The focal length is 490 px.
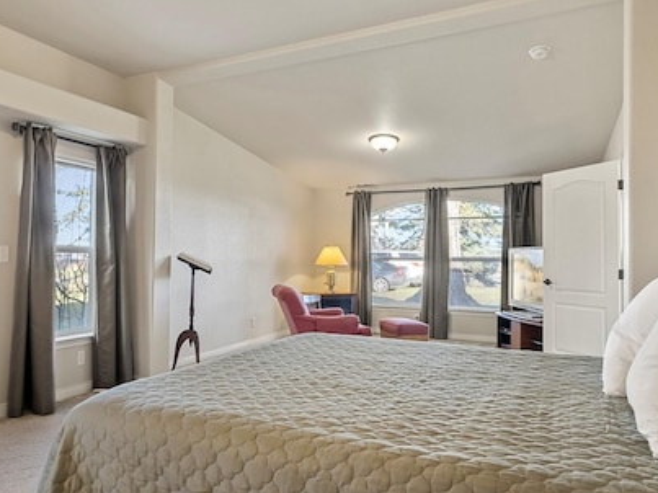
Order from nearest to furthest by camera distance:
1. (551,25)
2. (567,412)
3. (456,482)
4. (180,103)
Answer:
(456,482) < (567,412) < (551,25) < (180,103)

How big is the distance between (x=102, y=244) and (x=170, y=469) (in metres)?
3.11

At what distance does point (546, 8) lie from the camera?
9.99 ft

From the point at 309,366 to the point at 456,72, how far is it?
3.05 m

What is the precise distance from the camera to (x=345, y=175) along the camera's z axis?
6.87 meters

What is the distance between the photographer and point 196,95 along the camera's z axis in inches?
182

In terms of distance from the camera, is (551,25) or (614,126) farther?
(614,126)

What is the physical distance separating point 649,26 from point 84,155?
3.94 meters

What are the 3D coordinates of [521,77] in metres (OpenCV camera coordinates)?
(1.56, -1.37, 4.05)

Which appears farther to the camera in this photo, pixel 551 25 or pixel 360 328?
pixel 360 328

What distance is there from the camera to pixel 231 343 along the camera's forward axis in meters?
5.69

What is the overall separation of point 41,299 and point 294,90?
9.02 feet

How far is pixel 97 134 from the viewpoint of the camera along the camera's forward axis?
369cm

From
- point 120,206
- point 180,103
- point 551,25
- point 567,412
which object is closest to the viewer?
point 567,412

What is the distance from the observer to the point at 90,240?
400 cm

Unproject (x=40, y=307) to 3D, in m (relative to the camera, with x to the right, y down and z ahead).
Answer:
(-2.04, 0.43, 3.33)

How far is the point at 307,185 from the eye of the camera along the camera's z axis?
7.44 m

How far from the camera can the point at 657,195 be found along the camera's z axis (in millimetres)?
2672

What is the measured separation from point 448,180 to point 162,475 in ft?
20.0

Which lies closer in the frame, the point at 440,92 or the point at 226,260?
the point at 440,92

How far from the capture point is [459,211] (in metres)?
6.94

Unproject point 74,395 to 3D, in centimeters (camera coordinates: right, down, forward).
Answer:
(-205, 120, 379)

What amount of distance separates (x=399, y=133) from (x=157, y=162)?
8.45 ft
